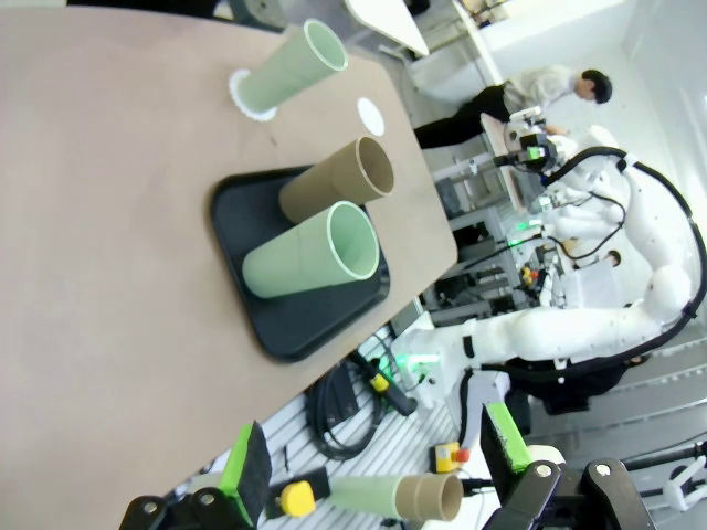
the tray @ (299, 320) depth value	0.561 metres
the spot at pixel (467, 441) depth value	1.102 metres
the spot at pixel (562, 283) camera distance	2.298 metres
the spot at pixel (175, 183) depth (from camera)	0.447 metres
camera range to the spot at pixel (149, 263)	0.401 metres
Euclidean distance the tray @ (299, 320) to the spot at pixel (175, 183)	0.252 metres
